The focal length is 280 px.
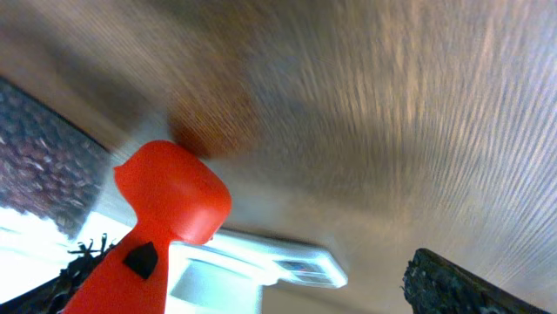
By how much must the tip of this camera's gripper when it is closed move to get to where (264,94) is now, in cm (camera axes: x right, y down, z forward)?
(-0.4, -5.7, 0.7)

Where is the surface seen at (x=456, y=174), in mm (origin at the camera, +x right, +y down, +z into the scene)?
(72, 7, 112)

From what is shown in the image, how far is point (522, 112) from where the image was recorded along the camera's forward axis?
78 millimetres

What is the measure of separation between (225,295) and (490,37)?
32.8 centimetres

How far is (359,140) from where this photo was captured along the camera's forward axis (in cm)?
11.0

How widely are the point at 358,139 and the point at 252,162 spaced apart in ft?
0.21

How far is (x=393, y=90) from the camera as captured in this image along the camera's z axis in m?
0.08

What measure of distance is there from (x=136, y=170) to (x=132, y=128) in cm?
3.6

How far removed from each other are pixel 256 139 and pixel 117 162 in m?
0.14

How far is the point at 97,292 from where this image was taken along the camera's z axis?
0.242ft

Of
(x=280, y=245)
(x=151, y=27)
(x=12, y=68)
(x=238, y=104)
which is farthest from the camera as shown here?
(x=280, y=245)

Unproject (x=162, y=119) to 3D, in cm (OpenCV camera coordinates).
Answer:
(-5.7, -1.8, 14.0)

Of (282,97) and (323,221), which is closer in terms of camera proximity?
(282,97)

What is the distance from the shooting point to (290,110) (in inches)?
4.16

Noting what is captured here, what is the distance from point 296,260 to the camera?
28.3 cm

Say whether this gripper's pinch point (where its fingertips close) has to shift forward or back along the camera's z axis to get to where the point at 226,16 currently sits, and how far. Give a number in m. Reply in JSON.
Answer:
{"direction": "back", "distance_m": 0.018}

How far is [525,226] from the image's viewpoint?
13.2 cm

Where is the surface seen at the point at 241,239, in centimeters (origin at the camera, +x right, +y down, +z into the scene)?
(-3.8, 9.0, 30.8)

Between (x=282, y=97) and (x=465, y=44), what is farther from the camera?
(x=282, y=97)

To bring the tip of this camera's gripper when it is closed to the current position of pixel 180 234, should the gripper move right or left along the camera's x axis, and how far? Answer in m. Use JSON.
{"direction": "left", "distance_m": 0.044}

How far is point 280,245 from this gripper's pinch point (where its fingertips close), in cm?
20.3

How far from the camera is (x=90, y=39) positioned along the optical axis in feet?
0.34

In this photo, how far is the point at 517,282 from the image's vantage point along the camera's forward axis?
20.9 cm

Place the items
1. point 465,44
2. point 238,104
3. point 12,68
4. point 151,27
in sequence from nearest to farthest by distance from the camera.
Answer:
1. point 465,44
2. point 151,27
3. point 238,104
4. point 12,68

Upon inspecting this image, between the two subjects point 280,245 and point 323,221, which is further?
point 280,245

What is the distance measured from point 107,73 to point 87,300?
0.09 m

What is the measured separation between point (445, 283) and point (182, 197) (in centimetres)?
10.7
